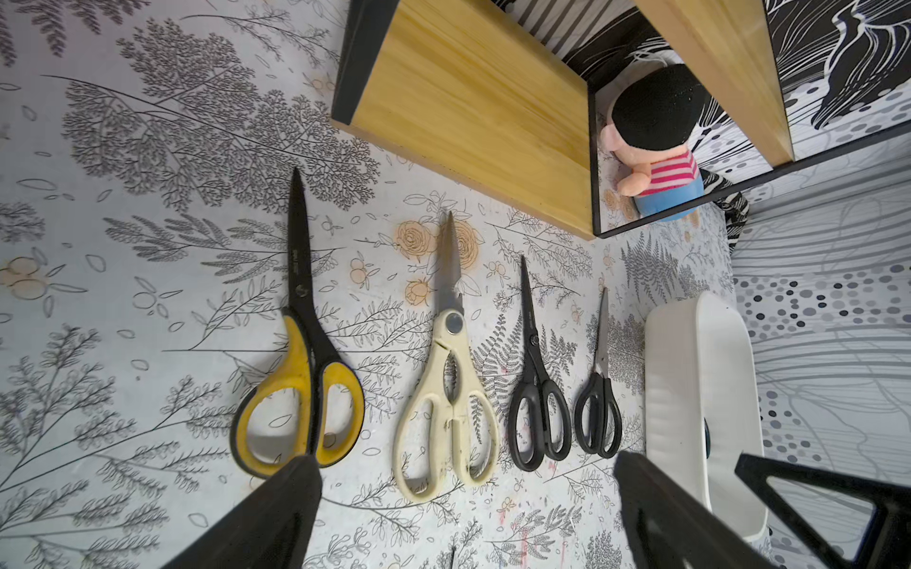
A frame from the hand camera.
Question: The scissors located at (305, 374): left or right of the hand?
Answer: The lateral correction needed for the scissors located at (305, 374) is to the left.

Question: Looking down the gripper's axis, how far ahead of the tips is the scissors located at (305, 374)?
Answer: Depth-wise, along the approach, the scissors located at (305, 374) lies in front of the fingers by 7.7 centimetres.

